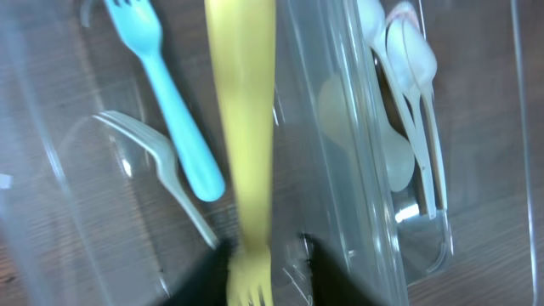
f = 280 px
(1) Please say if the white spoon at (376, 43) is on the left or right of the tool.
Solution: Right
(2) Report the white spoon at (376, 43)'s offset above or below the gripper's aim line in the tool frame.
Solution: 2.2 inches up
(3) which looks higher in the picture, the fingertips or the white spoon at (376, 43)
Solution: The white spoon at (376, 43)
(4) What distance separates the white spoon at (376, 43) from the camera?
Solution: Approximately 8.5 inches
